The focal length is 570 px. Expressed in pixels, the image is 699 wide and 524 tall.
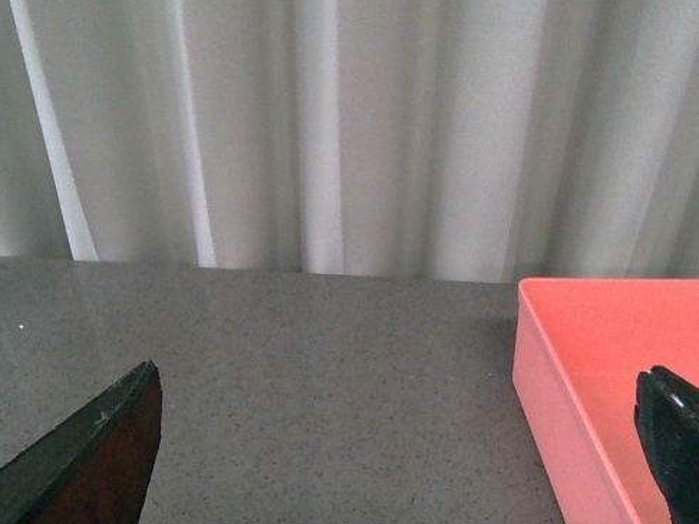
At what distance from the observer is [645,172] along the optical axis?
0.61m

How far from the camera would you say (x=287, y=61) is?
62.2cm

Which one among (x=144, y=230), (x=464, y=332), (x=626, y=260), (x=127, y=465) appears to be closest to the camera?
(x=127, y=465)

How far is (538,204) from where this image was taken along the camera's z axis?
0.69 m

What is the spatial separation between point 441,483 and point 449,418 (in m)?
0.07

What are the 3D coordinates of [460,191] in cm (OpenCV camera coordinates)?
(12.7, -8.1, 65.9)

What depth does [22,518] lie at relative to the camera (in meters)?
0.07

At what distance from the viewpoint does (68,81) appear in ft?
1.99

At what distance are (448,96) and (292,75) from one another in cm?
17.3

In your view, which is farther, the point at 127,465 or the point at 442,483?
the point at 442,483

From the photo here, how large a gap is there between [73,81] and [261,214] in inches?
10.09

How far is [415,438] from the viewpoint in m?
0.48

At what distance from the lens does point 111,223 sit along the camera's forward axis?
2.346 ft

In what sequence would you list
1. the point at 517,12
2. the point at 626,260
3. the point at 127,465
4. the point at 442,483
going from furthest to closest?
the point at 626,260
the point at 517,12
the point at 442,483
the point at 127,465

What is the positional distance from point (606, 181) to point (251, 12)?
0.43 m

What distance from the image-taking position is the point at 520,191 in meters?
0.65

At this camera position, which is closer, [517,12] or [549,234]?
[517,12]

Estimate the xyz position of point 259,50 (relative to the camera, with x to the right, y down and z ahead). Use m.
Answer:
(-0.097, -0.228, 0.609)

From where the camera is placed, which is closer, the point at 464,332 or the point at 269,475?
the point at 269,475

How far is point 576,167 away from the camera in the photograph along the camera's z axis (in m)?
0.67

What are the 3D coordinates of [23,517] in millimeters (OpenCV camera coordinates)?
(-38, 30, 65)

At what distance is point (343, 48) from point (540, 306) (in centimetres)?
31.2

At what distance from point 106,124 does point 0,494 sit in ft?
2.16
